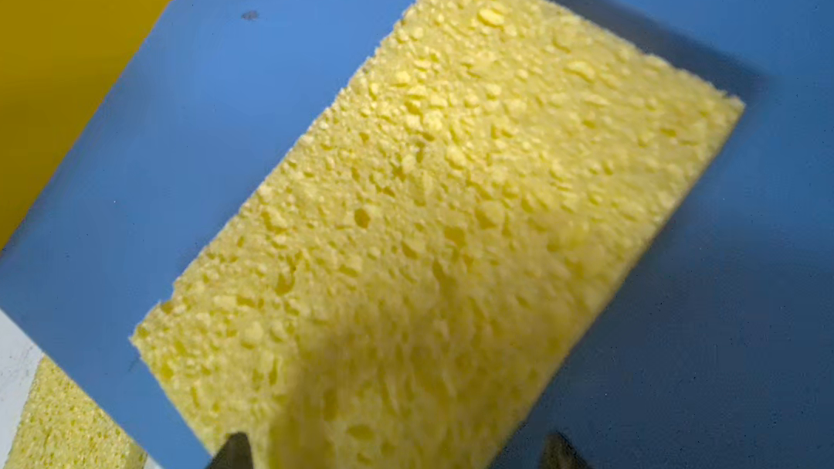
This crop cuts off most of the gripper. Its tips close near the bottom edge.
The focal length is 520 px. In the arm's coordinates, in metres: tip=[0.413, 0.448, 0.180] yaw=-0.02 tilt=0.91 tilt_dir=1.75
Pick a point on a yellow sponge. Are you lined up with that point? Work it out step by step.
Yellow sponge: pixel (443, 219)
Where the gripper would land if lowered straight down: (398, 455)
Gap right in the picture ≈ 0.011 m
Gap up in the picture ≈ 0.042 m
Picture right, in the arm's axes = (cos(yaw), sin(yaw)) = (cos(-0.02), sin(-0.02)) = (1.000, -0.020)
Picture up, in the arm's axes = (-sin(yaw), cos(yaw)) = (0.020, 1.000)
Move = gap right * picture right + gap up * picture up = 0.011 * (1.000, -0.020) + 0.042 * (0.020, 1.000) = (0.012, 0.042) m
Goal = tip + move = (0.413, 0.448) + (0.012, 0.042) = (0.425, 0.490) m
Distance to move = sqrt(0.012^2 + 0.042^2) = 0.044 m
Lined up (within 0.02 m)? 0.044 >= 0.02, so no
